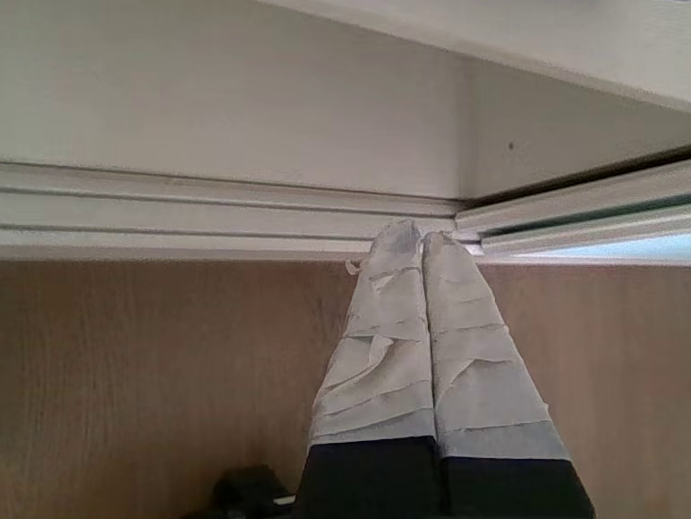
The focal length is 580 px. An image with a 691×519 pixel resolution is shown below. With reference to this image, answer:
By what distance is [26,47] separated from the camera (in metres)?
0.635

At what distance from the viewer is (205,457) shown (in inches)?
32.51

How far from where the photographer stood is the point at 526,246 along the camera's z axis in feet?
2.737

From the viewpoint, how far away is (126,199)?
67.6 centimetres

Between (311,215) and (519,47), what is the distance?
434mm

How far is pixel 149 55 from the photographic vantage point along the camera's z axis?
706 mm

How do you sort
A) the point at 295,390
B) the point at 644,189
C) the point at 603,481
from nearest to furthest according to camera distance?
the point at 644,189, the point at 295,390, the point at 603,481

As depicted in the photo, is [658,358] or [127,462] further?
[658,358]

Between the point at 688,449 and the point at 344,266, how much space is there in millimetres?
1057

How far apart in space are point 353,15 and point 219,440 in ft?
2.148

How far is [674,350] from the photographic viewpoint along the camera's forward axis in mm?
1329

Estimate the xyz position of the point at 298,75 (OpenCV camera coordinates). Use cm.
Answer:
(-6.3, -25.0, 80.8)

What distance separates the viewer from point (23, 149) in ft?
2.051

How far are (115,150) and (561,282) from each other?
83.9 centimetres

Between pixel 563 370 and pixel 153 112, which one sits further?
pixel 563 370

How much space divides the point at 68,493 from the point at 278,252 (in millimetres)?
406

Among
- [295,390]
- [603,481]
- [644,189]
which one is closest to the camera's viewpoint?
[644,189]

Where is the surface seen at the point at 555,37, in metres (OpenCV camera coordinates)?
(0.158, -0.166, 0.437)

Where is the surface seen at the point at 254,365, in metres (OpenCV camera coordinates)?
(-0.130, 0.154, 0.853)

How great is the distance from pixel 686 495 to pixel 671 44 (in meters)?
1.278

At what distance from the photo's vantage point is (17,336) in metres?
0.704

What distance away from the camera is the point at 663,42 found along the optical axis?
1.717ft

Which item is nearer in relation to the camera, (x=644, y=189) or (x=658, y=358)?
(x=644, y=189)
